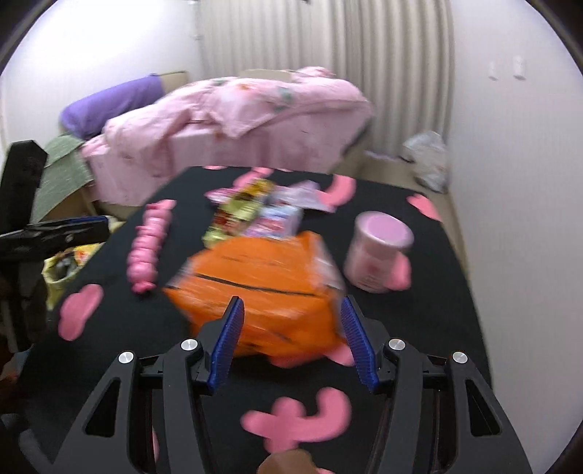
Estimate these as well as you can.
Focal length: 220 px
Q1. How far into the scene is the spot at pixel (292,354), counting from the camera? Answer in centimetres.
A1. Maybe 15.5 cm.

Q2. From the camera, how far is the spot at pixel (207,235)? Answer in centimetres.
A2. Somewhere near 26.5 cm.

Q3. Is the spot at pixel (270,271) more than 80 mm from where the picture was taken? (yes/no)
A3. yes

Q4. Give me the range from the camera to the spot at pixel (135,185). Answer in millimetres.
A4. It's about 857 mm away.

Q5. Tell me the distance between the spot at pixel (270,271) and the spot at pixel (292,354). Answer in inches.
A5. The distance is about 2.9 in.

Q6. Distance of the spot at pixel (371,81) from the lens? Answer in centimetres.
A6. The depth is 154.7 cm.

